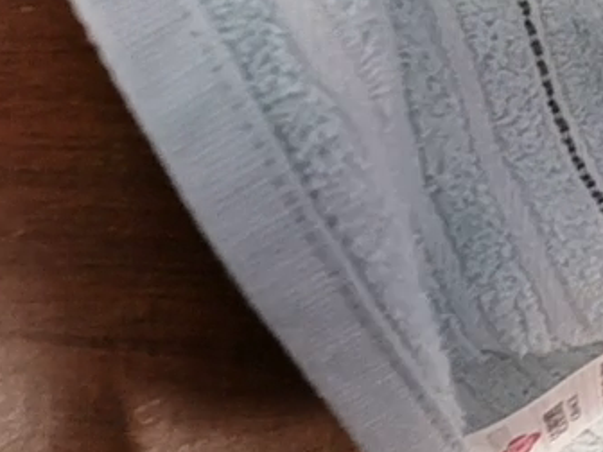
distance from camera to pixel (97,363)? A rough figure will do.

~98 mm

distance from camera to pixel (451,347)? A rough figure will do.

~101 mm

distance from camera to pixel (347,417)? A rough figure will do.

~98 mm

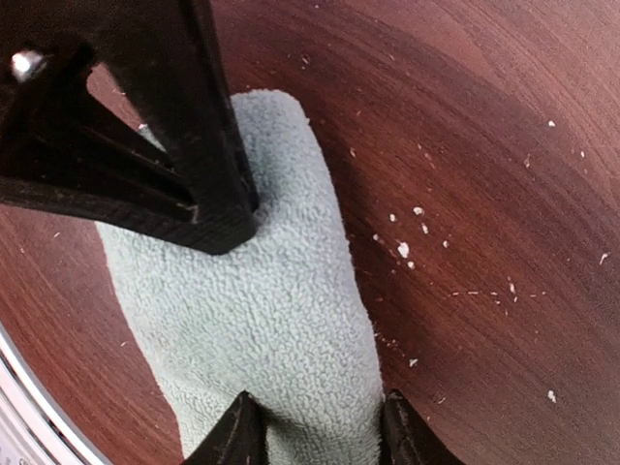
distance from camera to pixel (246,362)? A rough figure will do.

~83 mm

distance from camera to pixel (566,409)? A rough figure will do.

~110 mm

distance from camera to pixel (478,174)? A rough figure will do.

~117 mm

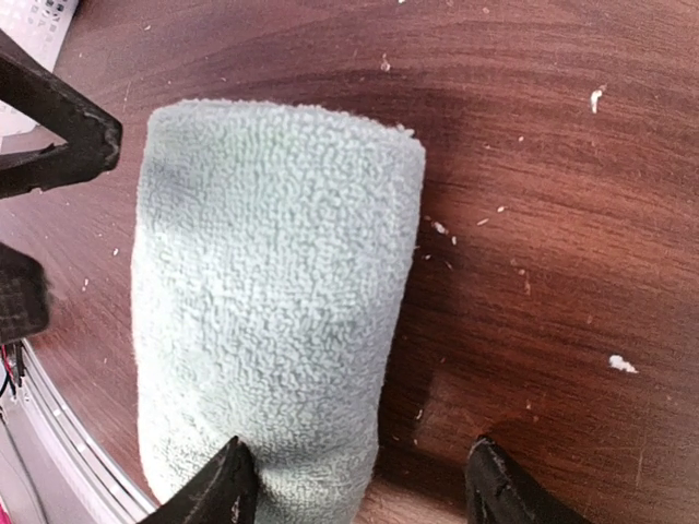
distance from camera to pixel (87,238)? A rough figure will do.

~192 mm

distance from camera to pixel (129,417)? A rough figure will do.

~178 mm

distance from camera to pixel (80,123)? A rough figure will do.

~76 mm

